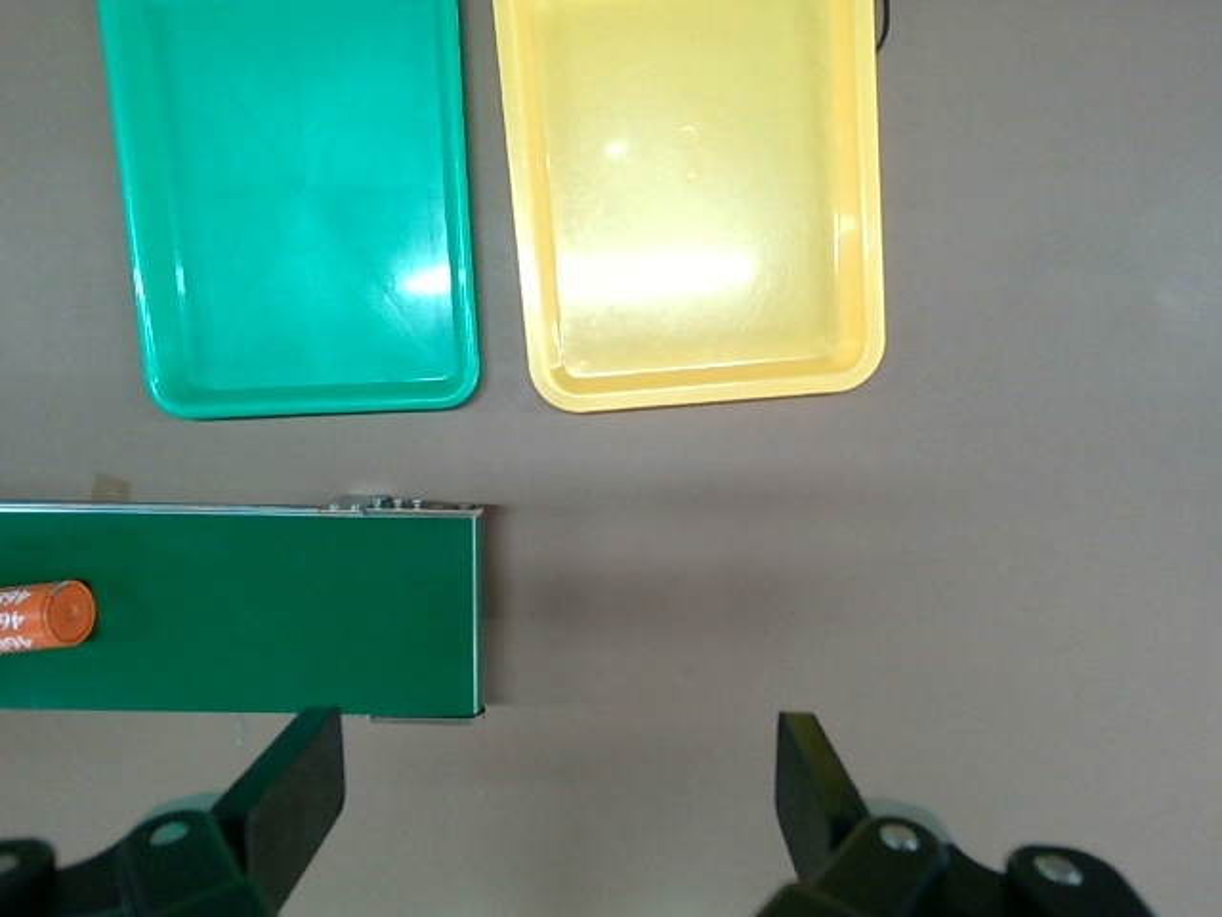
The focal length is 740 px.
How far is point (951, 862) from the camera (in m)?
0.10
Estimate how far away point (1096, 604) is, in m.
0.60
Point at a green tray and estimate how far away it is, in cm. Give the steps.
Location: (291, 144)
Opposite edges: (127, 213), (466, 193)
Span in the image = √((466 − 127)² + (213 − 193)²) = 340 px
Real span ≈ 25.2 cm
Distance from the camera = focal length × real span / span in the image = 740 × 25.2 / 340 = 54.8 cm
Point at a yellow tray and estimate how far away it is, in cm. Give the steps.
Location: (694, 138)
Opposite edges: (515, 206), (879, 194)
Span in the image = √((879 − 515)² + (206 − 194)²) = 364 px
Real span ≈ 26.5 cm
Distance from the camera = focal length × real span / span in the image = 740 × 26.5 / 364 = 53.9 cm
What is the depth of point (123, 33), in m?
0.53
